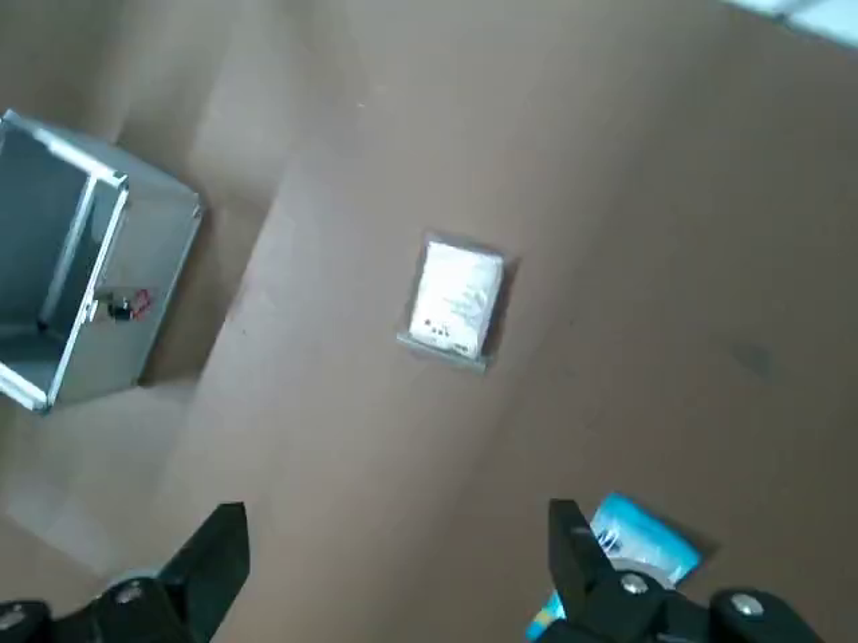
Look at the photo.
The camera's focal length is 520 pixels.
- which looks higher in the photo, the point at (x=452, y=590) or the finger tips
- The finger tips.
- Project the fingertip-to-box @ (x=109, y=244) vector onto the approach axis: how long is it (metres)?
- ~0.323 m.
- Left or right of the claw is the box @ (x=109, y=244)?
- Left.
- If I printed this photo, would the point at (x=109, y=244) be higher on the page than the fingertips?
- Yes.
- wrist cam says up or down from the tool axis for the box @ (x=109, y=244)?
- Up.
